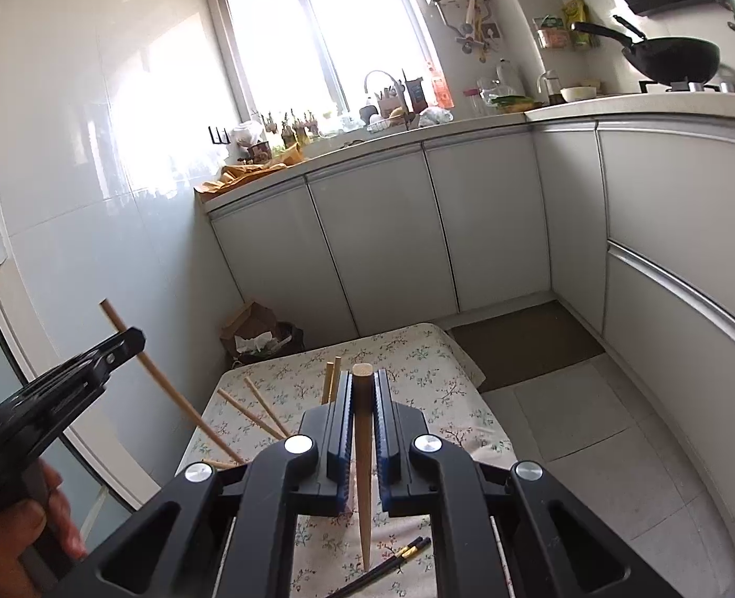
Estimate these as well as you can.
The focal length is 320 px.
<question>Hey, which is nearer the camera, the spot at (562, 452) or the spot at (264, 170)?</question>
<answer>The spot at (562, 452).</answer>
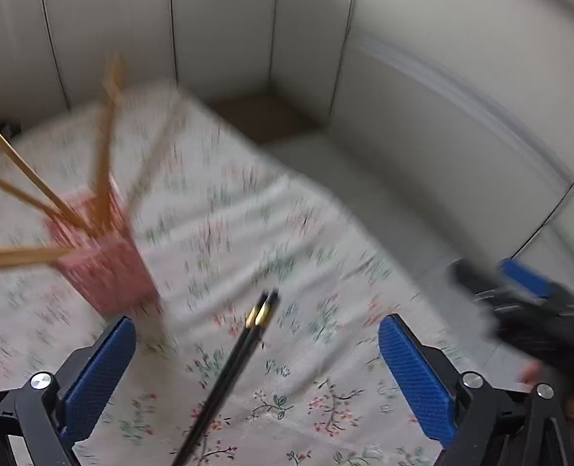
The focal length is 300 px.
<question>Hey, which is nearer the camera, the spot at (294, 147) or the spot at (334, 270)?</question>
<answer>The spot at (334, 270).</answer>
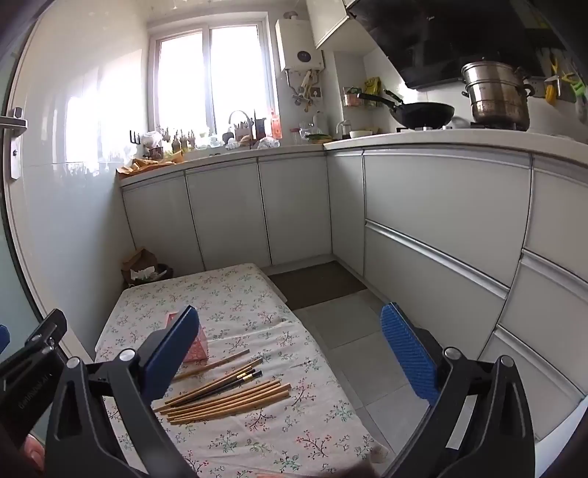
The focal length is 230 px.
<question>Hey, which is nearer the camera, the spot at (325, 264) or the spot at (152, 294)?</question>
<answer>The spot at (152, 294).</answer>
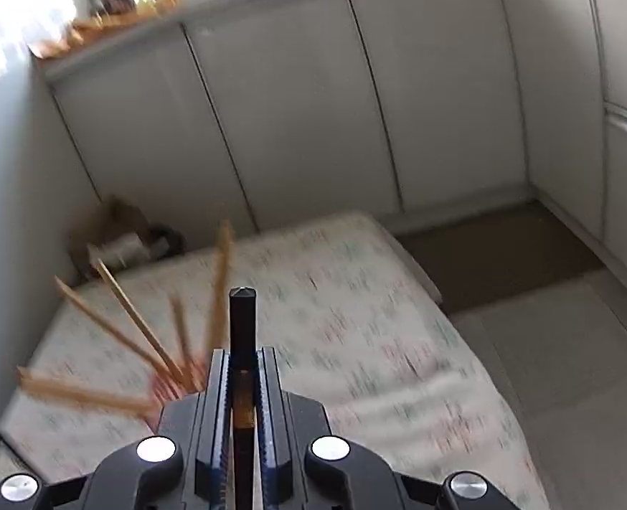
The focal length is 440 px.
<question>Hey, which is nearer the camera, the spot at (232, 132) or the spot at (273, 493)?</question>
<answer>The spot at (273, 493).</answer>
